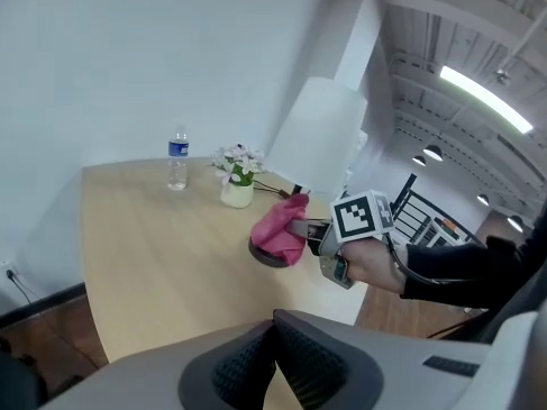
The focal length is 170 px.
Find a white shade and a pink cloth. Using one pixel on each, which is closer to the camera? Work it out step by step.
White shade: pixel (319, 136), depth ≈ 23.9 cm
Pink cloth: pixel (279, 227), depth ≈ 34.6 cm
Compare the depths: 23.9 < 34.6
Closer: white shade
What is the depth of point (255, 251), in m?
0.395
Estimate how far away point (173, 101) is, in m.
0.608
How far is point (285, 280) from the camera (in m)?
0.371
